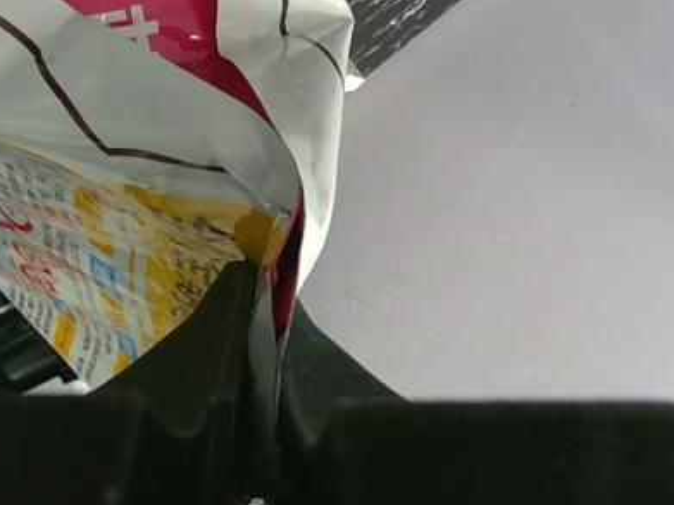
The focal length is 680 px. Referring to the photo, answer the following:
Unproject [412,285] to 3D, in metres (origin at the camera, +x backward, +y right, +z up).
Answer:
(-0.737, 0.079, -0.034)

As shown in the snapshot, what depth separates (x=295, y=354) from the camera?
0.304 ft

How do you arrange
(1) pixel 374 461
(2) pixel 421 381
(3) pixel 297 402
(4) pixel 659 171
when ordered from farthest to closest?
(2) pixel 421 381 → (4) pixel 659 171 → (3) pixel 297 402 → (1) pixel 374 461

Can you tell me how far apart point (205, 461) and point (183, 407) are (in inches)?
1.06

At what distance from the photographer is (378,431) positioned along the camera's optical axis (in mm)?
34

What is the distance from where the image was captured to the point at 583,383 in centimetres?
68.4

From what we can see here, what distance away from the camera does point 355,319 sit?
755mm

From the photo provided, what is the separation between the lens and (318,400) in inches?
3.01

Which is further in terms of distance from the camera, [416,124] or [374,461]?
[416,124]

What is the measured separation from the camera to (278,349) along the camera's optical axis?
0.308 ft

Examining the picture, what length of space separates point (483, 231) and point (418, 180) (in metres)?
0.087

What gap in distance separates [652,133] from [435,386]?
12.93 inches

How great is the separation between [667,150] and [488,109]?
0.562 feet

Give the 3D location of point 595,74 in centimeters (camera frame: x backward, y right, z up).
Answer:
(-68.8, 25.6, 17.8)

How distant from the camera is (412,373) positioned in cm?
73.5

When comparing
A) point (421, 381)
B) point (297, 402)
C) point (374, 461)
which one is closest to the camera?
point (374, 461)

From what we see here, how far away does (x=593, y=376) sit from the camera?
2.238 ft

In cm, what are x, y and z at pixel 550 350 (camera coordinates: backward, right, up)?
(-69.5, 20.7, -9.5)

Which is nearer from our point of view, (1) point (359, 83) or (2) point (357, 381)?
(2) point (357, 381)

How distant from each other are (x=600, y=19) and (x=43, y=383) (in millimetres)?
624

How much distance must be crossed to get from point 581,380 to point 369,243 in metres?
0.246

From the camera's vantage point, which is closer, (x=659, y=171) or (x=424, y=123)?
(x=659, y=171)

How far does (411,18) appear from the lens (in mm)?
669
